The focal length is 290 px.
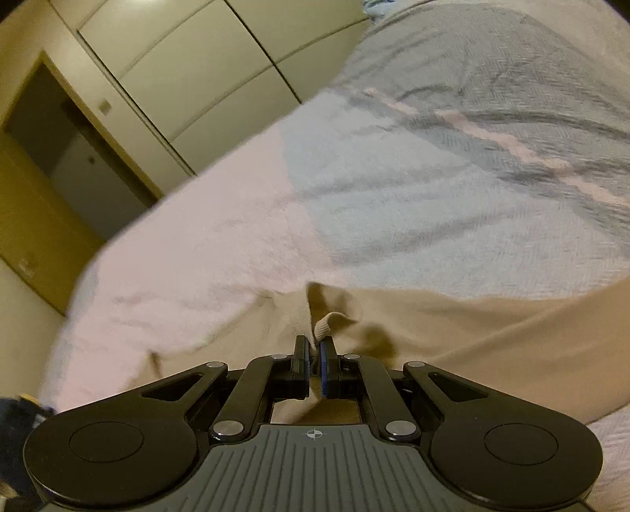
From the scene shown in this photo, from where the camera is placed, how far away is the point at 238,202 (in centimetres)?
57.7

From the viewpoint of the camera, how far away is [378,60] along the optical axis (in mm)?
560

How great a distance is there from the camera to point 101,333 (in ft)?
1.973

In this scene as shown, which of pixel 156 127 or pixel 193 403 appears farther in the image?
pixel 156 127

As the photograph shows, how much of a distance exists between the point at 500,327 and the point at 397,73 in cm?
55.3

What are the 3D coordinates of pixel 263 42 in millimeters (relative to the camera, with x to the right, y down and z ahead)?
(-288, -1472, 1432)

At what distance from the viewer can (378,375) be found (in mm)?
85

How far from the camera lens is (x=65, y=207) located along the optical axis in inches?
72.13

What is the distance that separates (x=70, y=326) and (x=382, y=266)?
110.6 cm

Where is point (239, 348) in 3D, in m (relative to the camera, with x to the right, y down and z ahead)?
(-0.073, 0.081, 0.299)

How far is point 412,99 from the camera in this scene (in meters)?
0.426

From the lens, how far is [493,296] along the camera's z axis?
0.600ft

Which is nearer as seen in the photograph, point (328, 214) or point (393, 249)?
point (393, 249)

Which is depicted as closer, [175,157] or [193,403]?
[193,403]

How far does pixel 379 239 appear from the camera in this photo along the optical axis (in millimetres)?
298

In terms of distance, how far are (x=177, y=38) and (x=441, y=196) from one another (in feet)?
6.668

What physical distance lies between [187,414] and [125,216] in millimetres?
2952
